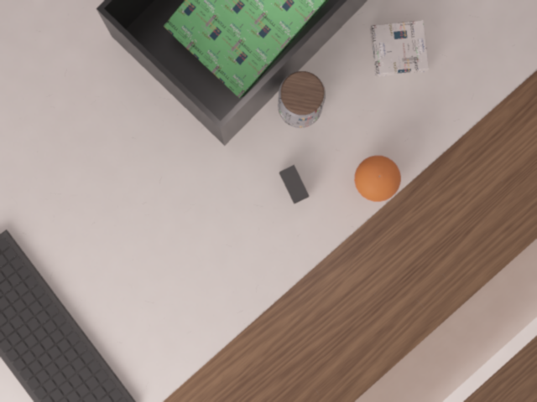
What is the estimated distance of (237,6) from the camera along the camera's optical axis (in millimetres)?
2235

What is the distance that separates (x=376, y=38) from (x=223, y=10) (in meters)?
0.260

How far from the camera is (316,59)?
7.696 feet

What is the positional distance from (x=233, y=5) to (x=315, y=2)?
0.430 feet

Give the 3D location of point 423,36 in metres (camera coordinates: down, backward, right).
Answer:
(-0.268, -2.320, 0.252)

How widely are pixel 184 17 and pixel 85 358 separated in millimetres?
570

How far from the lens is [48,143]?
7.658 ft

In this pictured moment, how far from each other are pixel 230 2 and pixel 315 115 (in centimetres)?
22.2

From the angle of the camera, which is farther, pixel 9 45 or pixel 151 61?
pixel 9 45

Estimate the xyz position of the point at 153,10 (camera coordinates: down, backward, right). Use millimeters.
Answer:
(-314, -2348, -189)

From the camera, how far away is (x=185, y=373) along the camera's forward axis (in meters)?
2.306

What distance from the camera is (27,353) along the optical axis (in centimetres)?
229.1

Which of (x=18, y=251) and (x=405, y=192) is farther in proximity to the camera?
(x=405, y=192)

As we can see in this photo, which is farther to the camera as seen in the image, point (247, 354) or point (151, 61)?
point (247, 354)

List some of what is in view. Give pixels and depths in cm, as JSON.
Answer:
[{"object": "block", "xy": [294, 184], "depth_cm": 230.1}, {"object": "jar", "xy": [301, 99], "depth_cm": 218.8}]

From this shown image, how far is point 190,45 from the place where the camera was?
2.265 m

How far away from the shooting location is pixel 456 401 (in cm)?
211.5

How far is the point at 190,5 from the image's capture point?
2254mm
